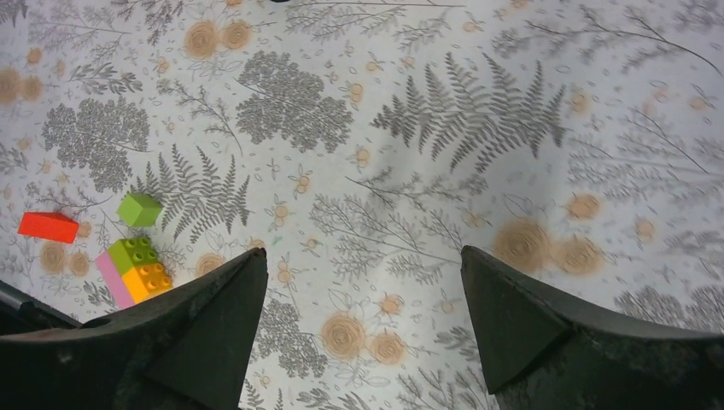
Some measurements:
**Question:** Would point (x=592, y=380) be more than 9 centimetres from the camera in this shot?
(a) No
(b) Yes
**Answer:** (a) No

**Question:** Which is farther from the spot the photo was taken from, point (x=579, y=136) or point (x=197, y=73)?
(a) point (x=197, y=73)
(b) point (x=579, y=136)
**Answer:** (a) point (x=197, y=73)

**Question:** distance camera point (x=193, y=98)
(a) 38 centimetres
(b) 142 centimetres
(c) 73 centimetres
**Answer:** (a) 38 centimetres

